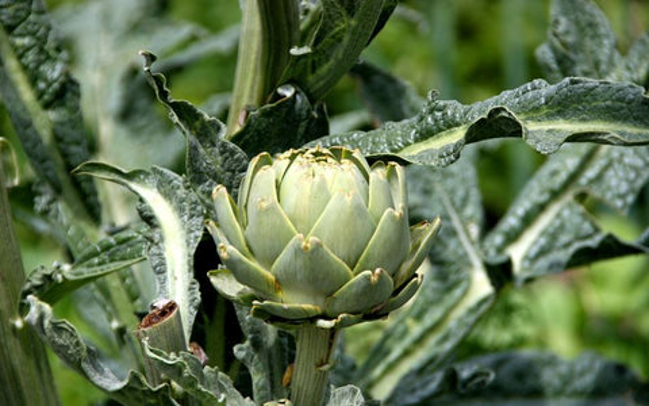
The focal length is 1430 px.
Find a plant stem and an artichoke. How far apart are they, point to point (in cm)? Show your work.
Plant stem: pixel (161, 336), depth ≈ 63.5 cm
Artichoke: pixel (319, 237), depth ≈ 59.8 cm
Difference across the image ≈ 8.3 cm
Depth difference = 63.5 - 59.8 = 3.7 cm
Straight-line distance = sqrt(difference across the image^2 + depth difference^2) = sqrt(8.3^2 + 3.7^2) = 9.1 cm
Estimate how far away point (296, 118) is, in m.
0.708
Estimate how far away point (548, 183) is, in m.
0.903
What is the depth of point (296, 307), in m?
0.606
